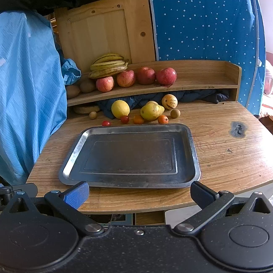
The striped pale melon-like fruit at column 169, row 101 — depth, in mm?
477 mm
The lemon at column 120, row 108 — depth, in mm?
461 mm
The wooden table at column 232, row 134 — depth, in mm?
365 mm
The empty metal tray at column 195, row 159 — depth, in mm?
304 mm
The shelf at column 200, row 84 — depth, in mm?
491 mm
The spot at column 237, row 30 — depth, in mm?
401 mm
